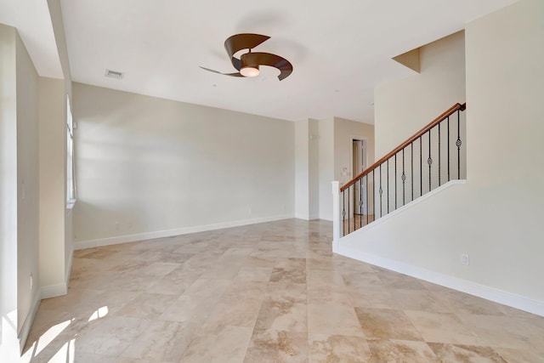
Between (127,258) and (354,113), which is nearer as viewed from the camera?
(127,258)

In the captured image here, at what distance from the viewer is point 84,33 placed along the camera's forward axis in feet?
8.97

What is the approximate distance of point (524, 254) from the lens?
231 cm

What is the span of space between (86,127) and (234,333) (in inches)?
165

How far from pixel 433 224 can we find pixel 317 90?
2897mm

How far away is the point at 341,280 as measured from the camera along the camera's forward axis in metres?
3.04

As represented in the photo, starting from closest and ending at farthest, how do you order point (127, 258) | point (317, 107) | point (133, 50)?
1. point (133, 50)
2. point (127, 258)
3. point (317, 107)

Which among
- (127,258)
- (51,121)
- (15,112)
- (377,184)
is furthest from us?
(377,184)

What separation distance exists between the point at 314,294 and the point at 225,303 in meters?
0.91

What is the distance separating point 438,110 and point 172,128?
472 centimetres

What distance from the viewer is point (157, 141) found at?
500 cm

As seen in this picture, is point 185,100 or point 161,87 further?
point 185,100

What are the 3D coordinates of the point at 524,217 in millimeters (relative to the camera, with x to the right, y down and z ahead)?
(2294, 325, 2314)

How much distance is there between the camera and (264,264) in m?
3.57

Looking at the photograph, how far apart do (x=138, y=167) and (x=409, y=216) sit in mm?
4584

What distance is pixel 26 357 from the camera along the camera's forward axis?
179 centimetres

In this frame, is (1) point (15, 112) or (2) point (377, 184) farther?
(2) point (377, 184)

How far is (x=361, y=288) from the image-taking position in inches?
111

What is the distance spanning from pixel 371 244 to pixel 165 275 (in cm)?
281

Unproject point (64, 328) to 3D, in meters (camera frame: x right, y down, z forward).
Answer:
(-1.72, 1.22, 2.11)

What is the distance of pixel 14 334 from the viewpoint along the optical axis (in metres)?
1.77

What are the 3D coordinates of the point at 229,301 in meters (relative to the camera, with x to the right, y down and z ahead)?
(-0.43, 1.20, 2.54)

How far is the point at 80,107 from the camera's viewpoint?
422cm
